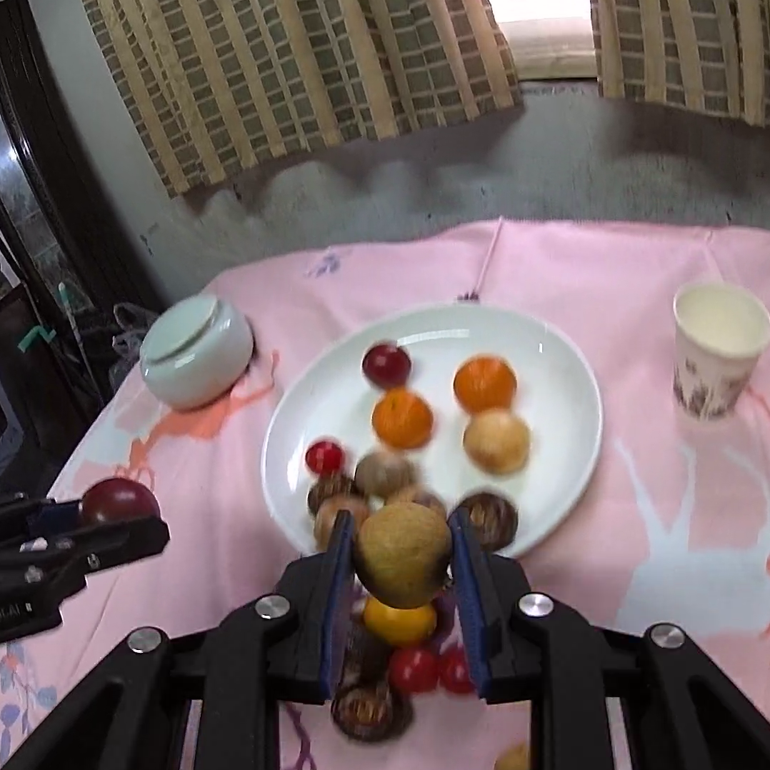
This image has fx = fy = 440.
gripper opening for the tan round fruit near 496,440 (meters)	0.045
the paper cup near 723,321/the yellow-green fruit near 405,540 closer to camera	yellow-green fruit
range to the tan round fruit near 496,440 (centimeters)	27.9
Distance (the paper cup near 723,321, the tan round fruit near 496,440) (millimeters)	185
